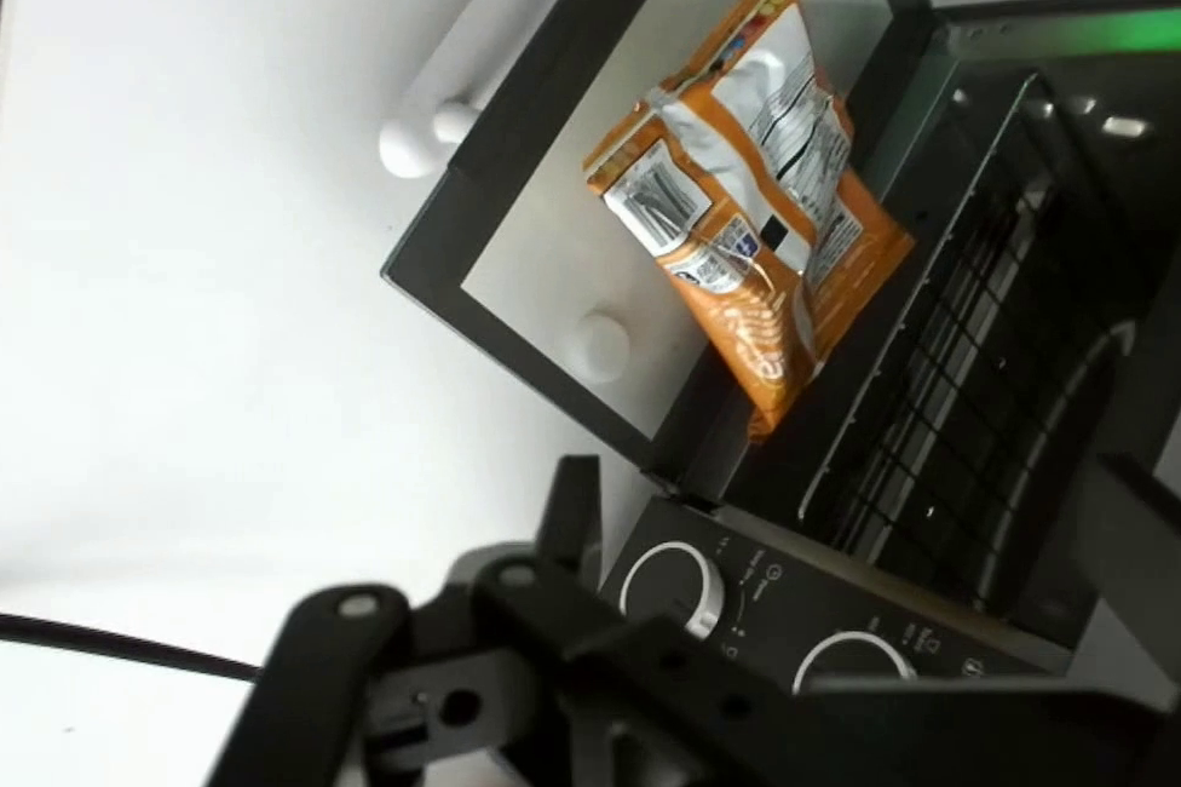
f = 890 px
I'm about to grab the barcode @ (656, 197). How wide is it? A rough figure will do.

approximately 3 centimetres

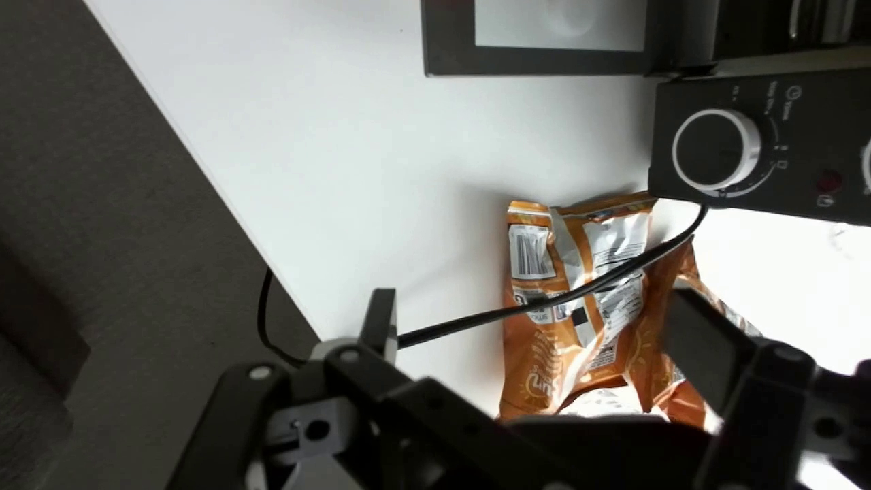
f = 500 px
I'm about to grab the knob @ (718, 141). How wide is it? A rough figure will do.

approximately 4 centimetres

